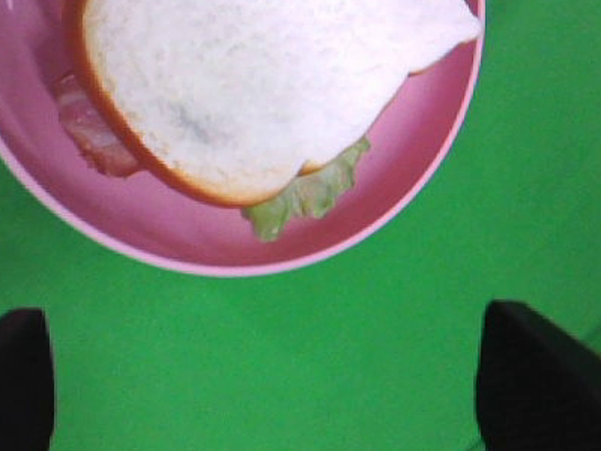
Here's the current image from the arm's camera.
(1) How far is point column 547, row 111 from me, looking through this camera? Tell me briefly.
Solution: Estimated at 14.5 inches.
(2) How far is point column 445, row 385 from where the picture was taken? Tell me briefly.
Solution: Roughly 14.4 inches.
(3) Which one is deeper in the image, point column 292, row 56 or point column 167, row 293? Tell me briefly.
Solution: That's point column 167, row 293.
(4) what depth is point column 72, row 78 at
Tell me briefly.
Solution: It's 9.5 inches away.
